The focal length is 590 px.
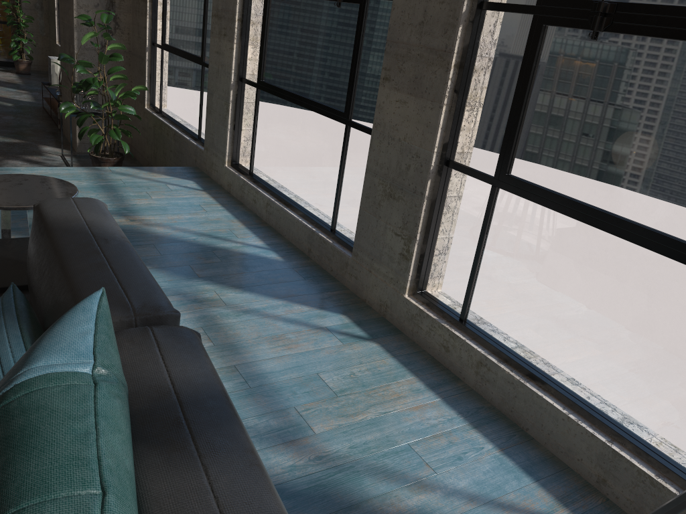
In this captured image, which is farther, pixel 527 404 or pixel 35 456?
pixel 527 404

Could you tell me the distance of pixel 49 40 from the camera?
11.3 meters

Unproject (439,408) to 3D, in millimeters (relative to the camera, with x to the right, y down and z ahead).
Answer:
(365, 576, 2256)

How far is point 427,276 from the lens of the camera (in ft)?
8.88

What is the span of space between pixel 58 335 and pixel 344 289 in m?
2.28

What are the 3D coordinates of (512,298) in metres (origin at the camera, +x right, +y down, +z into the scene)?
(0.66, 0.16, 2.29)

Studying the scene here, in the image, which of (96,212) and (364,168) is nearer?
(96,212)

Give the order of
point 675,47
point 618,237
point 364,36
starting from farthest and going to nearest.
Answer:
1. point 364,36
2. point 618,237
3. point 675,47

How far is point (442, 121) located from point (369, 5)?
2.80 ft

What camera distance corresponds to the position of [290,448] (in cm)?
193

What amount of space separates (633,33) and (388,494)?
1.58m

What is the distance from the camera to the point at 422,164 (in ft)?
8.41

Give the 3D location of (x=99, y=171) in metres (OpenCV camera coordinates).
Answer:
(-1.82, -0.64, 4.45)

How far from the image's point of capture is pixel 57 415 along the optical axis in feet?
2.52

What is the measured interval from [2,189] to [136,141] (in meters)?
4.38

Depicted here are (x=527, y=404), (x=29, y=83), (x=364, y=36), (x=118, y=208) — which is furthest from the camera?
(x=29, y=83)

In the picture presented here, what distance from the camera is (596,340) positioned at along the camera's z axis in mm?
1999

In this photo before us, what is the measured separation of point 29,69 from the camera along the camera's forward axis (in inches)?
428

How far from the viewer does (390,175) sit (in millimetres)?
2760

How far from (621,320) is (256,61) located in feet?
9.82

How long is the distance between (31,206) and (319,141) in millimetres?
1619

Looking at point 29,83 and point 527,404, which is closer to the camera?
point 527,404

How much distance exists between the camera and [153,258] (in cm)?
314
